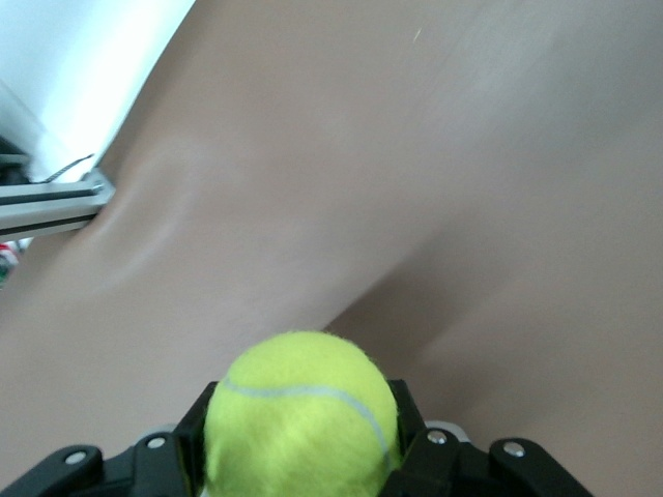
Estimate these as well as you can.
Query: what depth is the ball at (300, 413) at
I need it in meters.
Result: about 0.108m
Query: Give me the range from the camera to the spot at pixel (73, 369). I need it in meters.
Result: about 0.524m
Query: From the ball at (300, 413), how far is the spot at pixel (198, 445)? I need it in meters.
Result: about 0.041m
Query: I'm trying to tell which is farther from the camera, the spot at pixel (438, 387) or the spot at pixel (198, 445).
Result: the spot at pixel (438, 387)
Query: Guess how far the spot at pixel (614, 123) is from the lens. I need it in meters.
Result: about 0.330m
